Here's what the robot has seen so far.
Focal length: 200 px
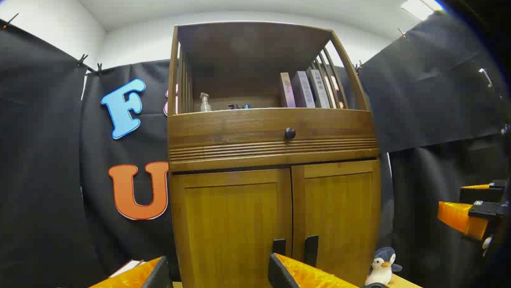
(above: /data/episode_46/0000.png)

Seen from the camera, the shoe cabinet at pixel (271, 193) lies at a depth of 42.2 centimeters.
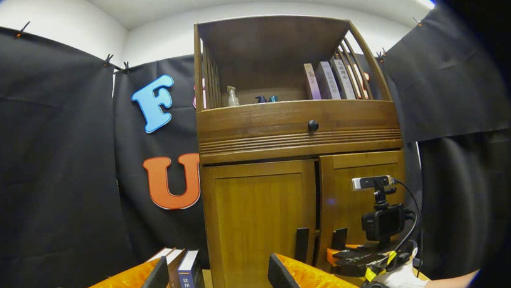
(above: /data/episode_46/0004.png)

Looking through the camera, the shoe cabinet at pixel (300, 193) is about 44.3 centimeters away.
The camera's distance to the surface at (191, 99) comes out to 94.9 centimeters.
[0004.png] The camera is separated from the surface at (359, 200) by 44.1 centimeters.
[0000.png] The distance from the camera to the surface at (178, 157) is 40.4 centimeters.
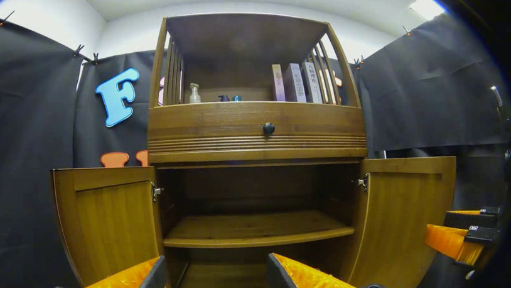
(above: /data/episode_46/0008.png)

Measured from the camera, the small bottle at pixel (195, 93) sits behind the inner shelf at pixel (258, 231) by 23.8 centimeters.
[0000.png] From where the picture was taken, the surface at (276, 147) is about 44.4 centimeters away.
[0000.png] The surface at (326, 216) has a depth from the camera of 43.0 centimeters.
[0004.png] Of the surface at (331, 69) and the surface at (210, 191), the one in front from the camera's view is the surface at (210, 191).
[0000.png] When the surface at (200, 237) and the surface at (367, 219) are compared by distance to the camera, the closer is the surface at (200, 237).
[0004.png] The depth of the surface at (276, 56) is 78.6 centimeters.
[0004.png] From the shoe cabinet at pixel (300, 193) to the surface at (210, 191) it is 20.9 centimeters.
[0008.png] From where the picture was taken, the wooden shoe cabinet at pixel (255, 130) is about 43.5 centimeters away.
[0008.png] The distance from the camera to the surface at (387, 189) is 36.0 centimeters.
